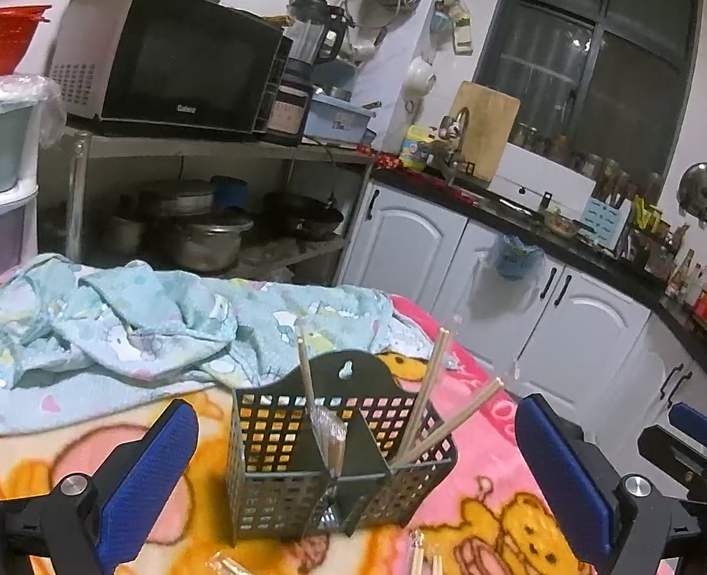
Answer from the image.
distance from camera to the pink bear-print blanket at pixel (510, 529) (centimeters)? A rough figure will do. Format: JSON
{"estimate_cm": 35}
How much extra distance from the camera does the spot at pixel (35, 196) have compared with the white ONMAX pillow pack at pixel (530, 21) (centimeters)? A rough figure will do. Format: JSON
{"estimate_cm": null}
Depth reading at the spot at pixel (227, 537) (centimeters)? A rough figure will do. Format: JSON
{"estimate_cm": 27}
